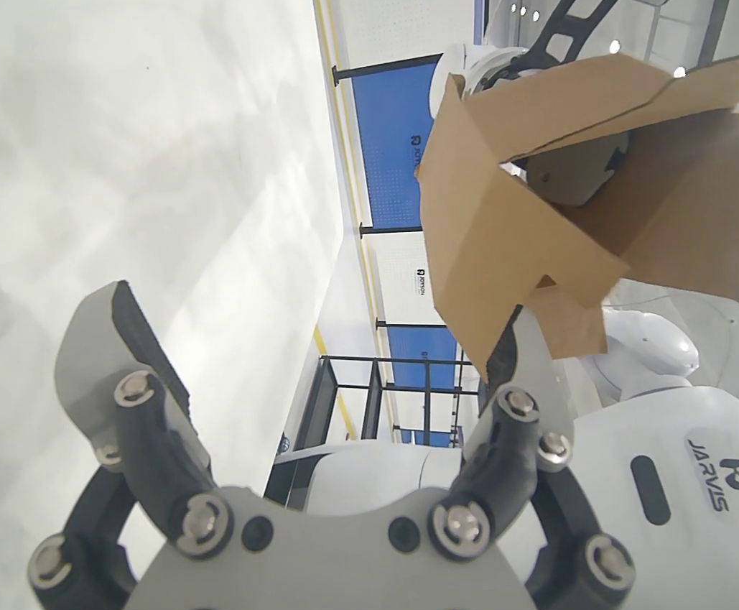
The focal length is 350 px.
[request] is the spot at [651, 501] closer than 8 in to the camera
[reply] No
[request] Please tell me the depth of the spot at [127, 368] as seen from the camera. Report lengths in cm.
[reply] 7.5 cm
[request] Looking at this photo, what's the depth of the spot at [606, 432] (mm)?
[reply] 430 mm
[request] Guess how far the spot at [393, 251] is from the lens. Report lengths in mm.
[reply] 3712 mm
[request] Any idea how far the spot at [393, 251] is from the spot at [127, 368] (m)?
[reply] 3.698 m
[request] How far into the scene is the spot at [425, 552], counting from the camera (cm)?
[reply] 5.5 cm
